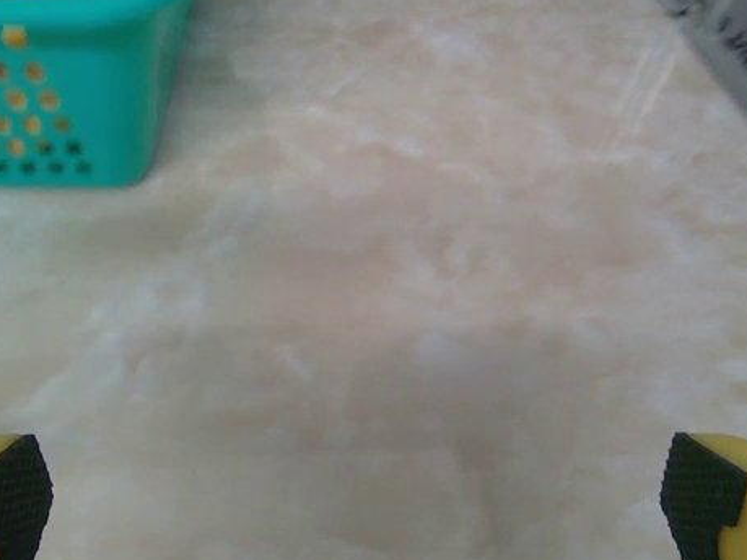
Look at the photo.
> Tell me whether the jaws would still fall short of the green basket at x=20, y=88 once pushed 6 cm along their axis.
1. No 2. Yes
2
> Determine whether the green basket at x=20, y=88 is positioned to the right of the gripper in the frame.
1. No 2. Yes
1
